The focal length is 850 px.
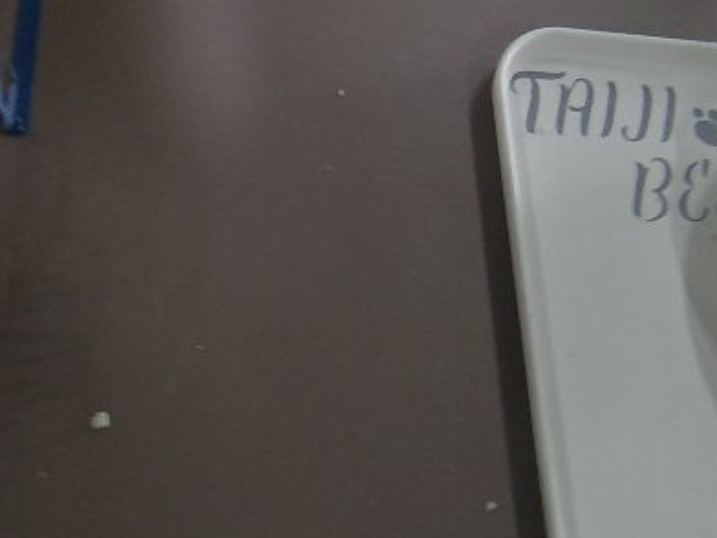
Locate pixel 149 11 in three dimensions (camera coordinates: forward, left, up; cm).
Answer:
(35.7, 9.0, 11.1)

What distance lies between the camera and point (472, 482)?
1.086ft

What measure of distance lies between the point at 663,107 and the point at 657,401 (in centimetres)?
13.7

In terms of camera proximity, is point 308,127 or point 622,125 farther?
point 622,125

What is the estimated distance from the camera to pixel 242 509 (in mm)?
308

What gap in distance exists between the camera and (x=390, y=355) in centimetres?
33.8

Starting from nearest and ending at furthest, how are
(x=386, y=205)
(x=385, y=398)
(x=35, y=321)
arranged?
1. (x=35, y=321)
2. (x=385, y=398)
3. (x=386, y=205)

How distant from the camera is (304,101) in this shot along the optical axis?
362 mm

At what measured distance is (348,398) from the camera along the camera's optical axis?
0.329 m

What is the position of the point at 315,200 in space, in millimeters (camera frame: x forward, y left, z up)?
(350, 18, 28)

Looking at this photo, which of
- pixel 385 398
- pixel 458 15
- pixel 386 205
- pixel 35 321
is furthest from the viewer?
pixel 458 15

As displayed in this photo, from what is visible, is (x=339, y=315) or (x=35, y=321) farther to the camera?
(x=339, y=315)

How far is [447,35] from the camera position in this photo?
0.389m

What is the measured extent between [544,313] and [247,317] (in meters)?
0.121

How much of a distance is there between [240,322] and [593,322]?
0.478 ft

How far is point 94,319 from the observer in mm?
314

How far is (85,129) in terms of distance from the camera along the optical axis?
334 millimetres

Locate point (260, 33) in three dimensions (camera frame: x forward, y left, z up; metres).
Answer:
(0.367, 0.043, 0.103)

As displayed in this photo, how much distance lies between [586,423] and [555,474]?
0.086 ft

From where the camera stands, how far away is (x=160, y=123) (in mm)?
343

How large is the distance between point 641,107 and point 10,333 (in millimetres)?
291

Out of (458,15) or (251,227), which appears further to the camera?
(458,15)

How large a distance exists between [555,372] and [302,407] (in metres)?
0.103
